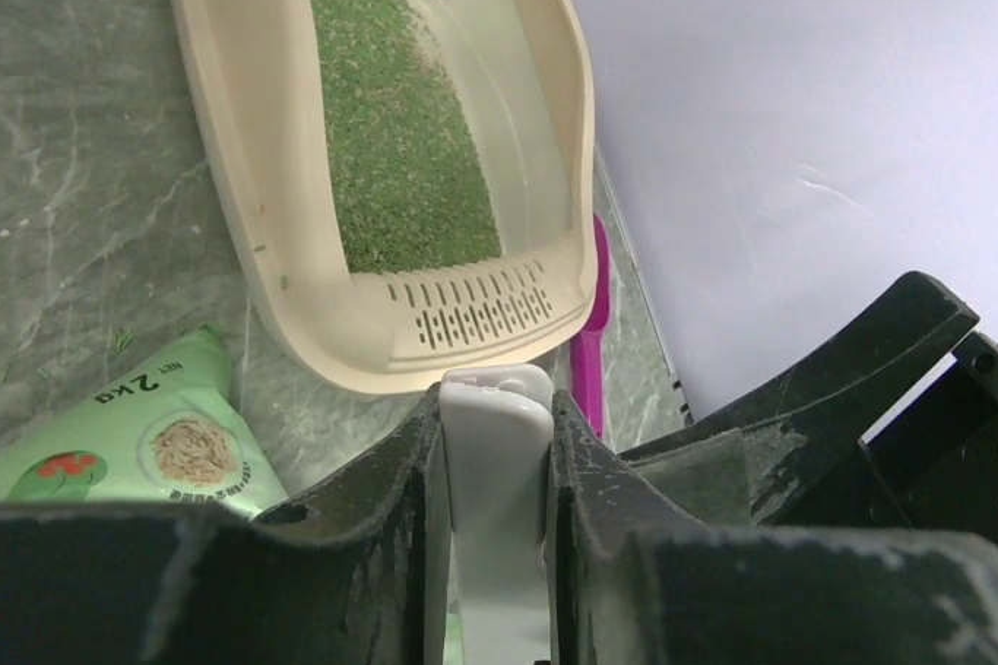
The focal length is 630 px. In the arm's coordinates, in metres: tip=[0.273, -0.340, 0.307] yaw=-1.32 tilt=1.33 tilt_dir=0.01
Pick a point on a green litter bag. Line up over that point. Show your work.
Green litter bag: pixel (154, 442)
Spot straight below the gripper: (208, 467)
Offset right in the image ~ -0.022 m
Offset up in the image ~ 0.010 m
Image right, in the arm's axes = (cos(yaw), sin(yaw)) = (cos(-1.32), sin(-1.32)) = (0.248, -0.969)
Image up, in the arm's axes = (-sin(yaw), cos(yaw)) = (0.969, 0.248)
Move = offset right * image right + offset up * image up = -0.022 * (0.248, -0.969) + 0.010 * (0.969, 0.248) = (0.004, 0.024) m
Target = tip + move = (0.273, -0.340) + (0.004, 0.024) = (0.277, -0.316) m
Length of the move = sqrt(0.004**2 + 0.024**2) = 0.024 m
Lined up already (within 0.02 m)? 0.024 >= 0.02, so no
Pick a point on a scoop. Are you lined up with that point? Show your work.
Scoop: pixel (592, 347)
Spot straight below the gripper: (208, 467)
Offset right in the image ~ 0.324 m
Offset up in the image ~ 0.143 m
Image right, in the arm's axes = (cos(yaw), sin(yaw)) = (cos(-1.32), sin(-1.32)) = (0.248, -0.969)
Image up, in the arm's axes = (-sin(yaw), cos(yaw)) = (0.969, 0.248)
Move = offset right * image right + offset up * image up = 0.324 * (0.248, -0.969) + 0.143 * (0.969, 0.248) = (0.219, -0.278) m
Target = tip + move = (0.273, -0.340) + (0.219, -0.278) = (0.492, -0.618) m
Length of the move = sqrt(0.219**2 + (-0.278)**2) = 0.354 m
Lined up (within 0.02 m)? 0.354 >= 0.02, so no
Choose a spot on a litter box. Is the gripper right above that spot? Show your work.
Litter box: pixel (382, 329)
Spot straight below the gripper: (208, 467)
Offset right in the image ~ 0.075 m
Offset up in the image ~ 0.083 m
Image right, in the arm's axes = (cos(yaw), sin(yaw)) = (cos(-1.32), sin(-1.32)) = (0.248, -0.969)
Image up, in the arm's axes = (-sin(yaw), cos(yaw)) = (0.969, 0.248)
Move = offset right * image right + offset up * image up = 0.075 * (0.248, -0.969) + 0.083 * (0.969, 0.248) = (0.099, -0.052) m
Target = tip + move = (0.273, -0.340) + (0.099, -0.052) = (0.372, -0.392) m
Length of the move = sqrt(0.099**2 + (-0.052)**2) = 0.112 m
Lined up (within 0.02 m)? 0.112 >= 0.02, so no
